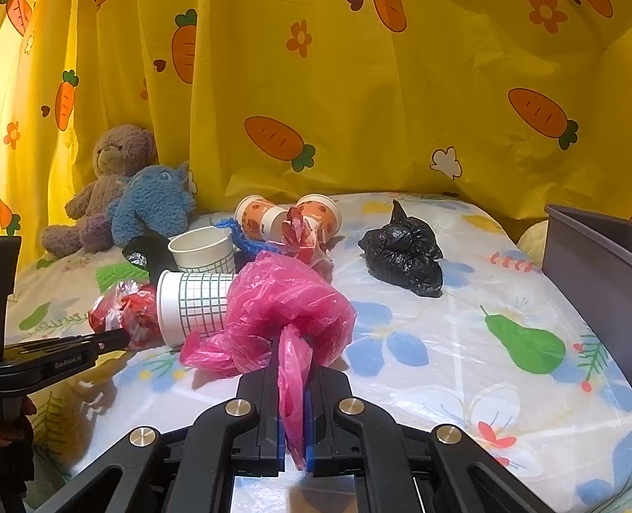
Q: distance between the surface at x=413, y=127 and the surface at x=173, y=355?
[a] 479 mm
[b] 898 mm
a
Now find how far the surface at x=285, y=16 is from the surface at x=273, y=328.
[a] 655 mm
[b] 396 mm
a
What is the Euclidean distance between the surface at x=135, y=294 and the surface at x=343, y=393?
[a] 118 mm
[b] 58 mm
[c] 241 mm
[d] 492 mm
c
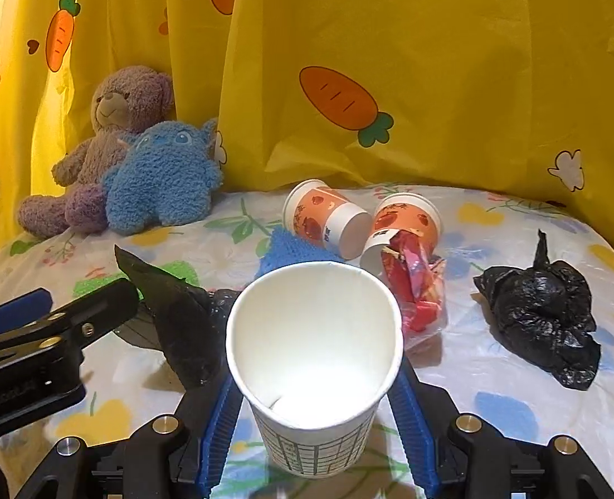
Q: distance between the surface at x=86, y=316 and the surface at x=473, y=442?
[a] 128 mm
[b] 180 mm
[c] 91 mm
a
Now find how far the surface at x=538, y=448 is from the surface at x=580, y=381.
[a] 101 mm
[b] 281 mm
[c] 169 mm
c
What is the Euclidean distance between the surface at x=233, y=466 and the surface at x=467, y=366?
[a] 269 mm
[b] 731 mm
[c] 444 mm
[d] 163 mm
d
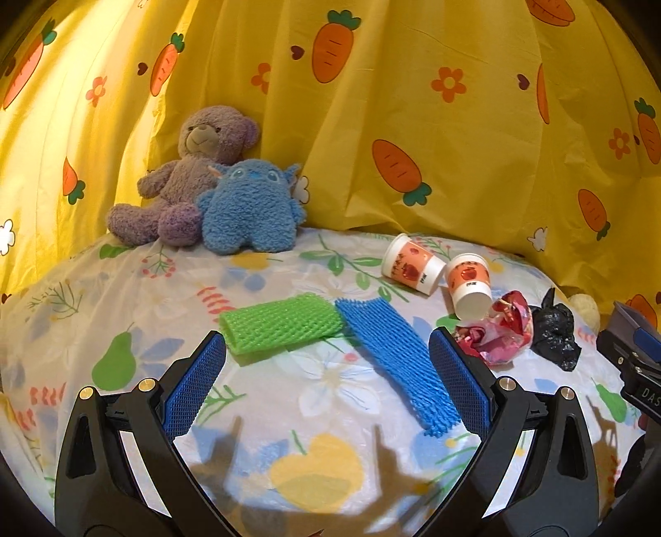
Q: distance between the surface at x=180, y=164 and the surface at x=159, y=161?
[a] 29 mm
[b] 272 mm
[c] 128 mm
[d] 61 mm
c
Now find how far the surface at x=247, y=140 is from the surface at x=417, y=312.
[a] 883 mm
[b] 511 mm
b
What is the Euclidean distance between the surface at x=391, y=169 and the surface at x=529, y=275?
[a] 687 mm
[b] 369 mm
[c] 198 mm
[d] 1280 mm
b
